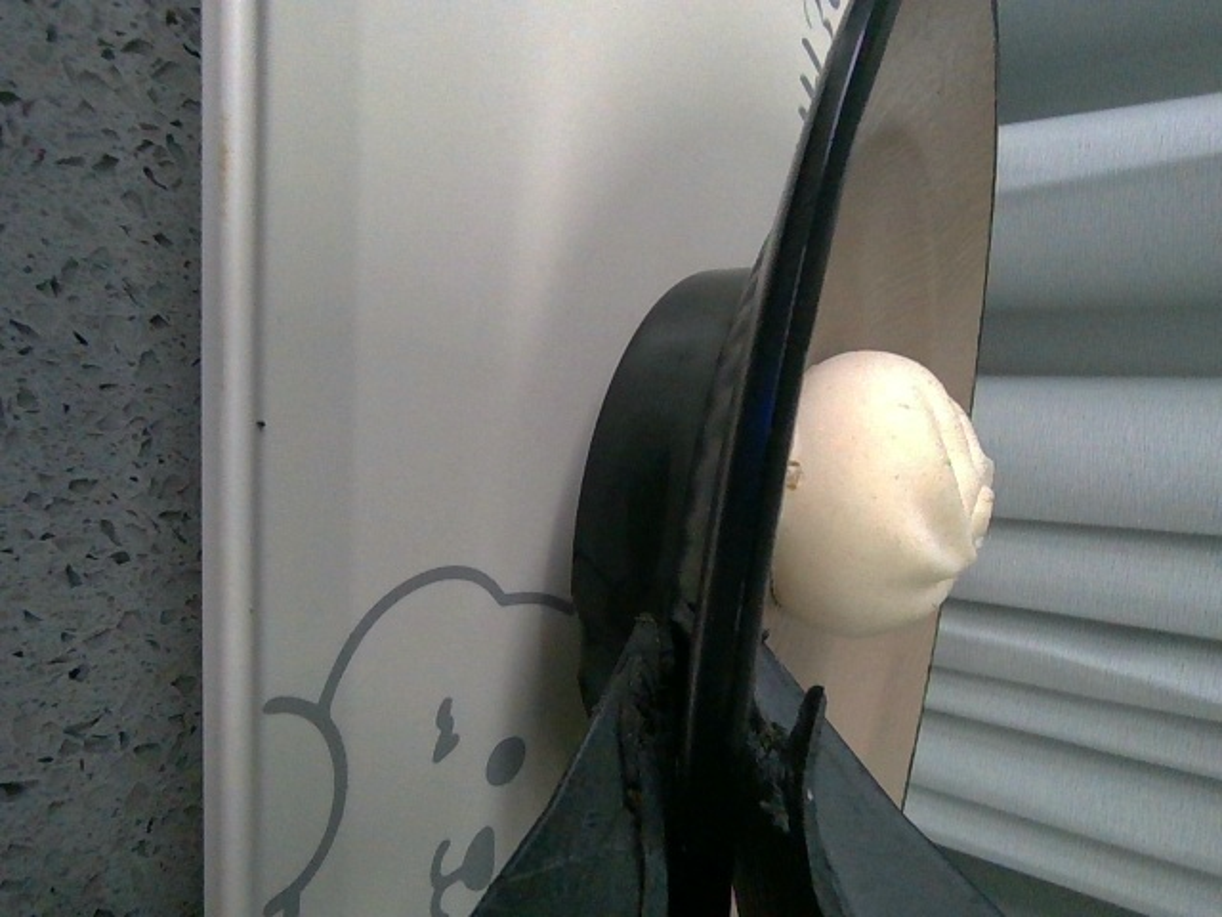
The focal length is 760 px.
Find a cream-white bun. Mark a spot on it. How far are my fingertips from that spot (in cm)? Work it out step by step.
Where the fingertips would meet: at (671, 638), depth ≈ 10.0 cm
Cream-white bun: at (888, 482), depth ≈ 12.6 cm
Ahead = object depth − fingertip depth = 12.6 − 10.0 = 2.6 cm
Right of the fingertips ≈ 3.8 cm
Down from the fingertips ≈ -2.0 cm
Distance = √(ahead² + right² + down²) = √(2.6² + 3.8² + (-2.0)²) = 5.0 cm
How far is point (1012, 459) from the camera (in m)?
0.30
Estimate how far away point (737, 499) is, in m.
0.07
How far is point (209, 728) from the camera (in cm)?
9.3
